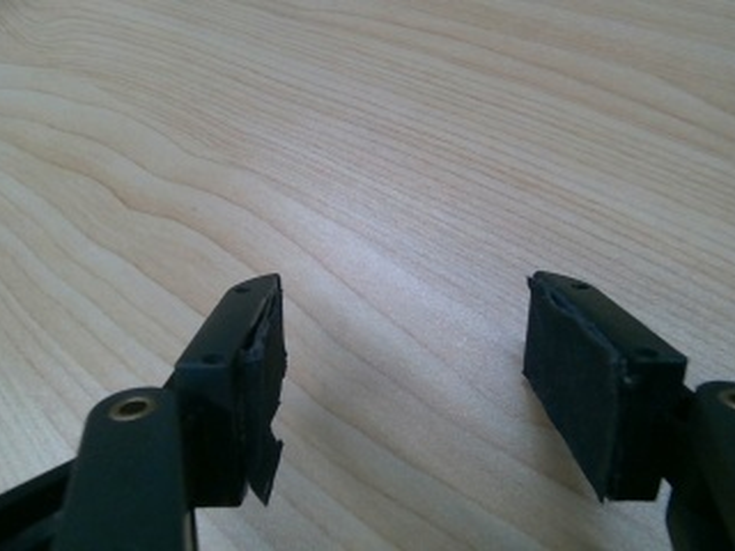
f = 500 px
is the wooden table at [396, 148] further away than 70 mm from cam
yes

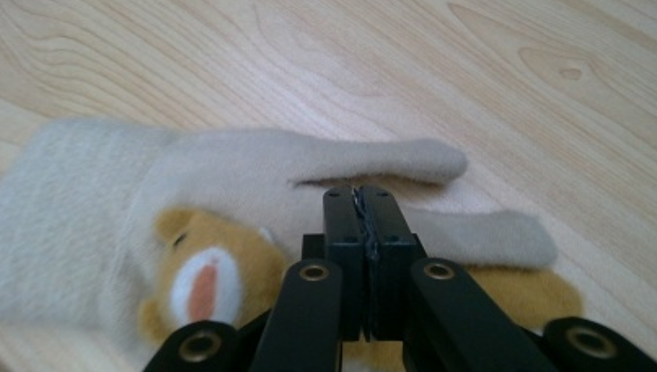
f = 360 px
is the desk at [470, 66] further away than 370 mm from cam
no

